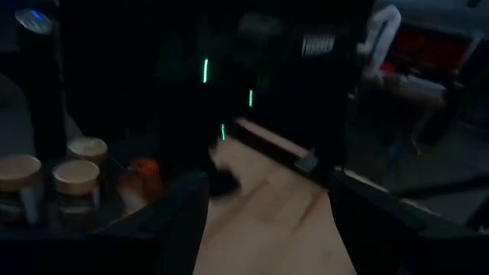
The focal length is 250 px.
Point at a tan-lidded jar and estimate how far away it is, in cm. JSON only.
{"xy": [21, 175], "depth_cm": 35.0}
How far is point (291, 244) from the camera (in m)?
0.51
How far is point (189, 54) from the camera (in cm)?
24.9
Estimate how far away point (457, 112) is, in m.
3.24
